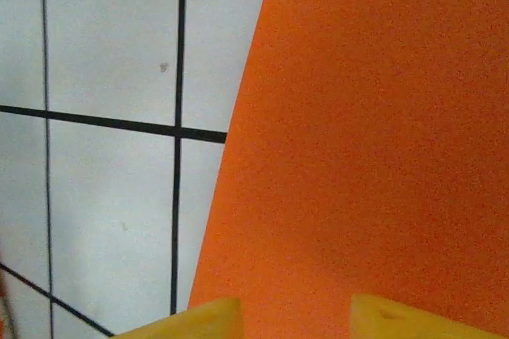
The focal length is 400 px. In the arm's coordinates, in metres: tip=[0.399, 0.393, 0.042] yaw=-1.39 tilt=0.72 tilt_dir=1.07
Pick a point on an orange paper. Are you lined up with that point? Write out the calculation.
Orange paper: pixel (416, 152)
Where the gripper would land if lowered straight down: (339, 289)
Offset right in the image ≈ 0.022 m
Offset up in the image ≈ 0.039 m
Image right, in the arm's axes = (cos(yaw), sin(yaw)) = (cos(-1.39), sin(-1.39)) = (0.180, -0.984)
Image up, in the arm's axes = (-sin(yaw), cos(yaw)) = (0.984, 0.180)
Move = offset right × image right + offset up × image up = 0.022 × (0.180, -0.984) + 0.039 × (0.984, 0.180) = (0.042, -0.015) m
Target = tip + move = (0.399, 0.393) + (0.042, -0.015) = (0.441, 0.378) m
Length of the move = √(0.042² + (-0.015)²) = 0.045 m
Lined up (within 0.02 m)? 0.045 ≥ 0.02, so no
